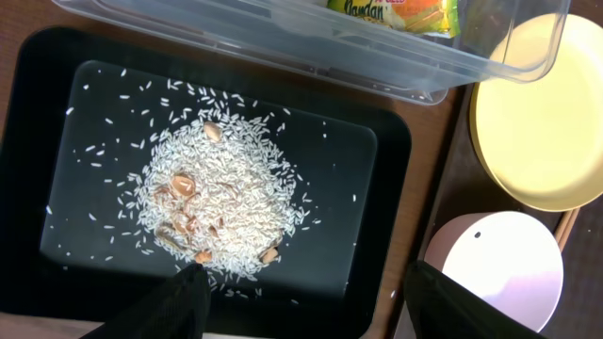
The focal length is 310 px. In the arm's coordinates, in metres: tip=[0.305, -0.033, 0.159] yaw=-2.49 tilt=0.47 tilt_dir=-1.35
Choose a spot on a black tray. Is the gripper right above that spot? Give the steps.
Black tray: at (391, 203)
Spot straight below the gripper: (261, 203)
Offset right in the image ≈ 0.104 m
Offset up in the image ≈ 0.003 m
Image right, in the arm's axes = (cos(yaw), sin(yaw)) = (cos(-2.49), sin(-2.49)) = (-0.795, -0.606)
Image up, in the arm's axes = (-sin(yaw), cos(yaw)) = (0.606, -0.795)
Move = offset right * image right + offset up * image up = 0.104 * (-0.795, -0.606) + 0.003 * (0.606, -0.795) = (-0.081, -0.065) m
Goal = tip + move = (0.305, -0.033) + (-0.081, -0.065) = (0.224, -0.098) m
Length of the move = sqrt((-0.081)^2 + (-0.065)^2) = 0.104 m
Lined up (within 0.02 m)? 0.104 >= 0.02, so no
